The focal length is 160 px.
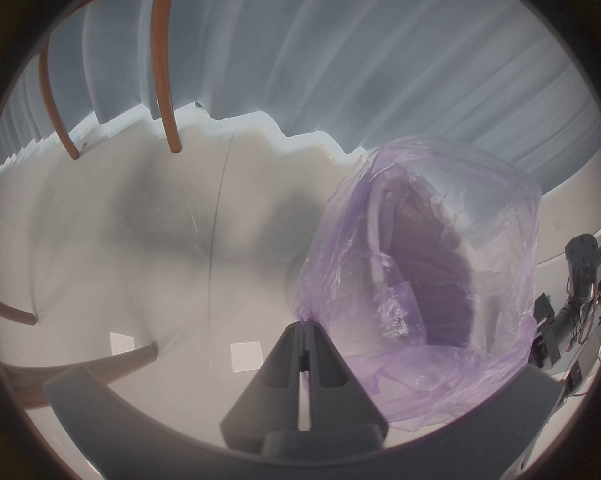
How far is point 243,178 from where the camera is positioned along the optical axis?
1.153ft

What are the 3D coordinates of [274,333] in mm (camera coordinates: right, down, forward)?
(-48, 173, 274)

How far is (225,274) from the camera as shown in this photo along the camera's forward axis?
0.898 feet

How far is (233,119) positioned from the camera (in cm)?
39.5

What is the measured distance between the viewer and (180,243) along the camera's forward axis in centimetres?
25.5

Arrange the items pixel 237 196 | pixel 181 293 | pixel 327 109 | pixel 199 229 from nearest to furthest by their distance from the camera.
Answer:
pixel 181 293, pixel 199 229, pixel 237 196, pixel 327 109

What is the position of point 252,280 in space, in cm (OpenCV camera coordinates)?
(-9.0, 7.3, 29.1)

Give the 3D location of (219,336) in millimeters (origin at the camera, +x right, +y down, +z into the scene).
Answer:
(-138, 162, 234)

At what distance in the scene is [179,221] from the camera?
0.871 ft

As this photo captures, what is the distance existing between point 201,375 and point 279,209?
1.194 ft

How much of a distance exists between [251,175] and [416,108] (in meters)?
0.537

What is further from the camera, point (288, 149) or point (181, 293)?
point (288, 149)

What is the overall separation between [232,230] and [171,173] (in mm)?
197

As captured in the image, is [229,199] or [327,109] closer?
[229,199]

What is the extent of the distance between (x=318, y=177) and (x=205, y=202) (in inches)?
12.47

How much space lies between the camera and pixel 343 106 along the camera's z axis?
37.3cm

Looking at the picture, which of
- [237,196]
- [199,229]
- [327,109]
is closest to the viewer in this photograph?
[199,229]

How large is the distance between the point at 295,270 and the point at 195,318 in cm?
20.9

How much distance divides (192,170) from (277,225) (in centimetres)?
23.4

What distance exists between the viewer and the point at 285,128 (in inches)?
15.87

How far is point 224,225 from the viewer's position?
0.985 feet

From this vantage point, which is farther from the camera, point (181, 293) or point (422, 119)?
point (422, 119)

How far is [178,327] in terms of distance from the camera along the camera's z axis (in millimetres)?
210
